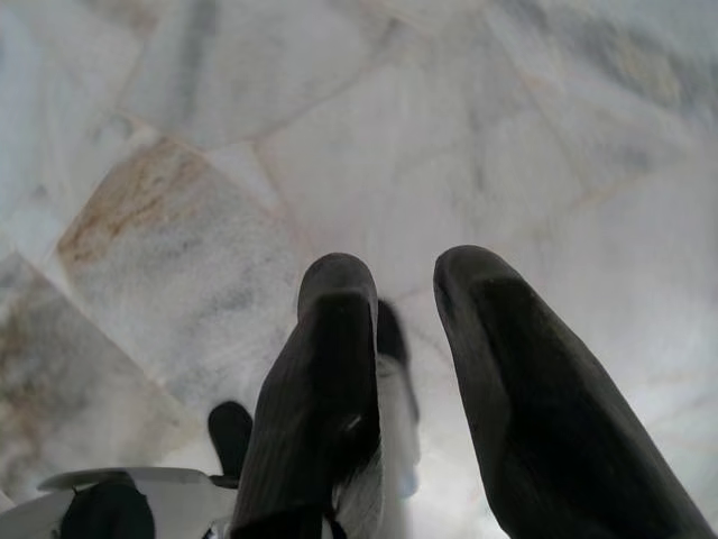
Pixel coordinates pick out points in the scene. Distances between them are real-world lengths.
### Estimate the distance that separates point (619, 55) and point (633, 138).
About 0.118 m, straight-line.

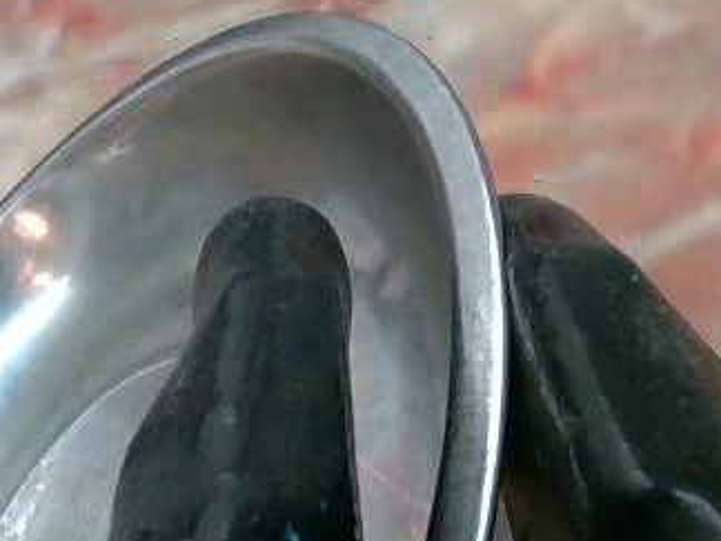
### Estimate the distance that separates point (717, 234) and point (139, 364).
About 0.130 m, straight-line.

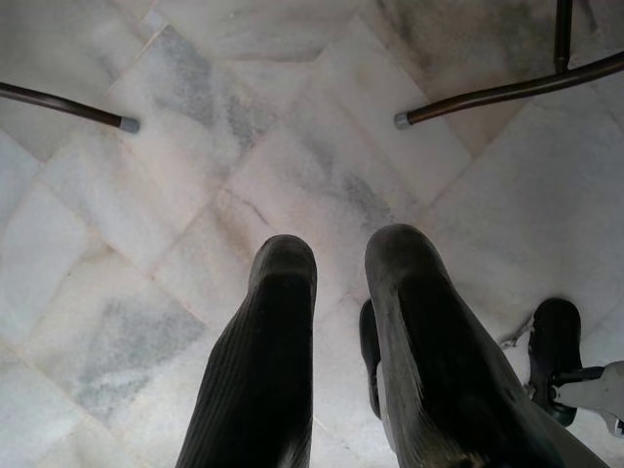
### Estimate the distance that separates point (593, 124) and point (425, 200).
About 0.300 m, straight-line.

